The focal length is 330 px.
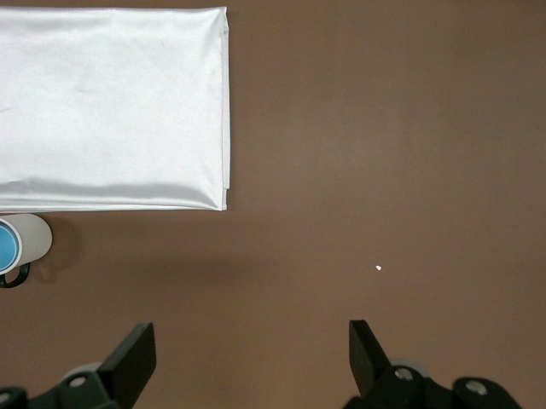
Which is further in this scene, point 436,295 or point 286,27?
point 436,295

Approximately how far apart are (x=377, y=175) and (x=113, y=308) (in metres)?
0.55

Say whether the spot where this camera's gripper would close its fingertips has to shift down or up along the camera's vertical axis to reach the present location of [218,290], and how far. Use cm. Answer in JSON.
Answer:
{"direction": "down", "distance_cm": 9.9}

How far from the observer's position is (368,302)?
2.034ft

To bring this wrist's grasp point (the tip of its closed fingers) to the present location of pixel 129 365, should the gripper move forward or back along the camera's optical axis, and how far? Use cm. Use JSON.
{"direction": "back", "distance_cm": 4.2}

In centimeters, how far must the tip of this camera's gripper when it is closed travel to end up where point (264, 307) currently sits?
47.3

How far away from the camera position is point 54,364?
62.3cm

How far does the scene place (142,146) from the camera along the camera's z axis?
586 mm

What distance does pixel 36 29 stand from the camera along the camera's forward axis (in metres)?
0.57

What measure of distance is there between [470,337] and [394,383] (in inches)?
25.92

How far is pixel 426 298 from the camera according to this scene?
62.1 cm

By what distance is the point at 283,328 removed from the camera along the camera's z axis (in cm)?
62.2

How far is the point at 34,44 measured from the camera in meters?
0.57

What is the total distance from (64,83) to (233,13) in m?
0.32

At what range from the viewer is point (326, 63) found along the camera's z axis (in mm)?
582

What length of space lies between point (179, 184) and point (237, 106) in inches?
6.84

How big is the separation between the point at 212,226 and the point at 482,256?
0.51m

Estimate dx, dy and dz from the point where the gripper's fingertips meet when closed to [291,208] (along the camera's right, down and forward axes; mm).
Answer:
(40, -55, 440)

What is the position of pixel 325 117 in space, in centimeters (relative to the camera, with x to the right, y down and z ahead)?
(9.0, -15.9, 59.0)

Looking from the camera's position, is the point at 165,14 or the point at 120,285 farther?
the point at 120,285

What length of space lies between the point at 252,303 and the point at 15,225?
1.361 ft

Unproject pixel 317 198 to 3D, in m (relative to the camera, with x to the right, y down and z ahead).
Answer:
(0.078, -0.014, 0.602)

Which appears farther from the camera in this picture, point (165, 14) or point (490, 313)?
point (490, 313)

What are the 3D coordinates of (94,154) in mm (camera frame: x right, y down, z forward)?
(-323, -92, 585)

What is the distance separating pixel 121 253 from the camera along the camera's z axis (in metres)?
0.61
